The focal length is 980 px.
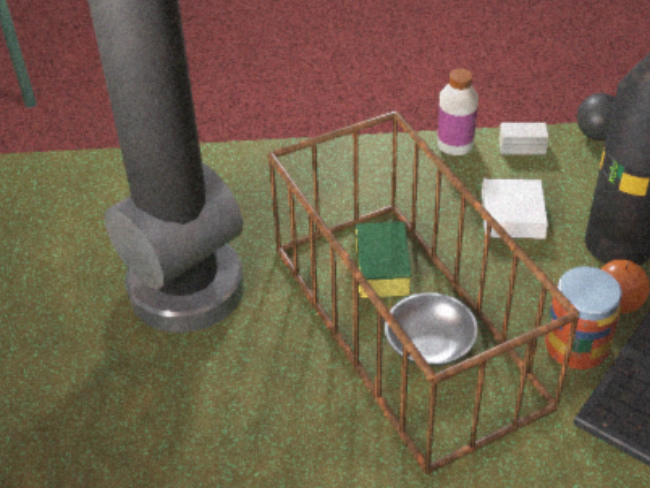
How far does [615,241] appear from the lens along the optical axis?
1163 mm

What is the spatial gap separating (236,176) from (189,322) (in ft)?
0.895

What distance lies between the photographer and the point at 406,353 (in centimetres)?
92.6

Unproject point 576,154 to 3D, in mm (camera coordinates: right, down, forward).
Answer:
(350, -125, 1344)

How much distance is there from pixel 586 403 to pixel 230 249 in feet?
1.475

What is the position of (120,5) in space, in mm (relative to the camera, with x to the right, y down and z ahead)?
(-174, -204, 865)

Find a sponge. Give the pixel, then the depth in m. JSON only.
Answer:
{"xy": [384, 257], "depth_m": 1.163}

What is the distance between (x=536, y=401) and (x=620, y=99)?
34.3cm

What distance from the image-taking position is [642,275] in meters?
1.105

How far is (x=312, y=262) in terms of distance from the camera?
3.616ft

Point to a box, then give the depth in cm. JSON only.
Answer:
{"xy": [516, 206], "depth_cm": 123.4}

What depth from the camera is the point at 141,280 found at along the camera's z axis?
1114mm

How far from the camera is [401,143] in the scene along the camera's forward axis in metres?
1.371

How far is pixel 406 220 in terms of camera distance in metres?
1.245

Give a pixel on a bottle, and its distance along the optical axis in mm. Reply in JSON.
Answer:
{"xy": [458, 113], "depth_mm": 1299}

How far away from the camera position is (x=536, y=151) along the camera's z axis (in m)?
1.340
